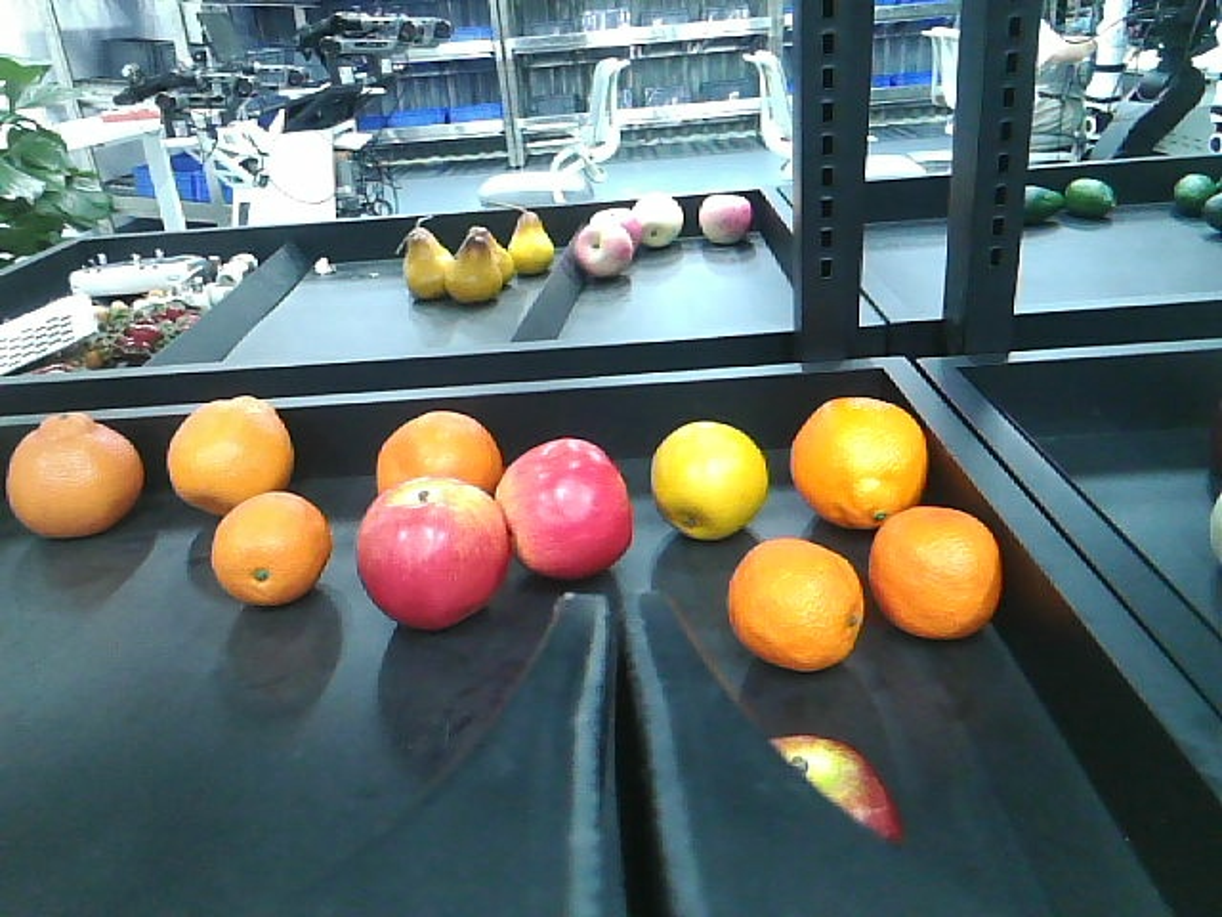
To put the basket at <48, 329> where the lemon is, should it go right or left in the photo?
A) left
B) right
B)
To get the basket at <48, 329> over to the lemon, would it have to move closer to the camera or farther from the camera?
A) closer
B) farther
A)
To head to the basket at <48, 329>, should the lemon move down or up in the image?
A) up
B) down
A)
